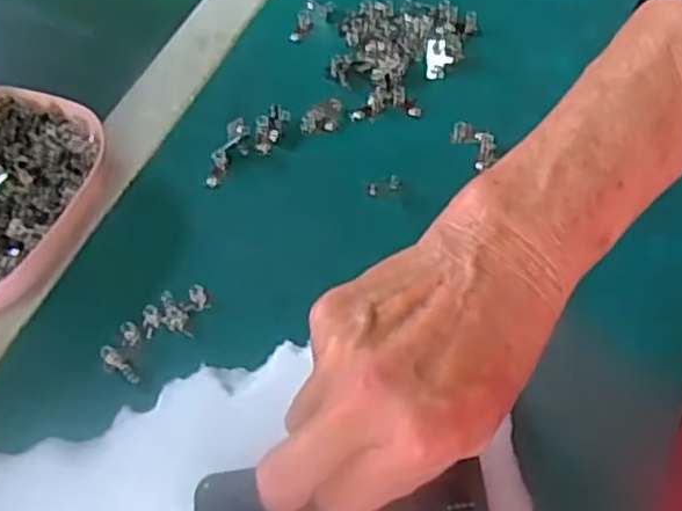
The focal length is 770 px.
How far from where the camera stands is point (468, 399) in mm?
249

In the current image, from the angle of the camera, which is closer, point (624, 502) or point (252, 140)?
point (624, 502)

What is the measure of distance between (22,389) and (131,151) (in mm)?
139

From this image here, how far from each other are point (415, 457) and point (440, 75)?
0.27 metres

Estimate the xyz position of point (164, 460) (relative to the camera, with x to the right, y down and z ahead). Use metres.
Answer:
(-0.074, 0.087, 0.338)

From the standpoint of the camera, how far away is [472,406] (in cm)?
24.9

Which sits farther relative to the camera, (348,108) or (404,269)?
(348,108)

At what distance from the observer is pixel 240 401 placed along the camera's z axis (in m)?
0.35

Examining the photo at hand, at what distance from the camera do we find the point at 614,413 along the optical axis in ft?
1.30

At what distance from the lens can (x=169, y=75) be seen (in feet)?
1.51

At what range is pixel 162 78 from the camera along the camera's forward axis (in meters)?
0.46

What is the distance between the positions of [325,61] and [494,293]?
0.784 feet

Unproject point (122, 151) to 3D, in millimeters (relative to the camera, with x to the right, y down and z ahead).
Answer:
(-118, -57, 433)

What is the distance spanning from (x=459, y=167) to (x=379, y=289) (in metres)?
0.16

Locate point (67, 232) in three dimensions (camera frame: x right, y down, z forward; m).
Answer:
(-0.131, -0.012, 0.389)

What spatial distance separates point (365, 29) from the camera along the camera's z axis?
46.7 centimetres

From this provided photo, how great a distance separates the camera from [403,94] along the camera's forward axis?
1.454 feet

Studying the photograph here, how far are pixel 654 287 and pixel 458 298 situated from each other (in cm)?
17.3

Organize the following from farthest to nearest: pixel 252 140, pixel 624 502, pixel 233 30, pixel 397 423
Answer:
1. pixel 233 30
2. pixel 252 140
3. pixel 624 502
4. pixel 397 423

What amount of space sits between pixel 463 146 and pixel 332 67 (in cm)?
9.3

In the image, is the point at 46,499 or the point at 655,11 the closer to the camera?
the point at 655,11

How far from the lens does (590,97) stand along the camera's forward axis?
11.26 inches

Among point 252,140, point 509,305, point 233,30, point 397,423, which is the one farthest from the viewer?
point 233,30
